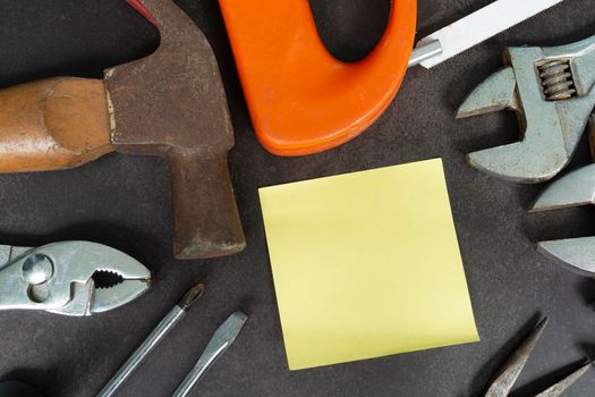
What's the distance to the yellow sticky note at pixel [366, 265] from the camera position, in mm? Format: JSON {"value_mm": 338}
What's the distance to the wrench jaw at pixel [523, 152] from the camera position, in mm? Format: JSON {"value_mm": 331}
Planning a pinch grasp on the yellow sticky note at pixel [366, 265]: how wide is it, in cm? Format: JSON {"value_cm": 8.7}
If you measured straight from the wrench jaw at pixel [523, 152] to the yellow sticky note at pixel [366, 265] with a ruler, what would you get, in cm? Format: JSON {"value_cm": 7.8}
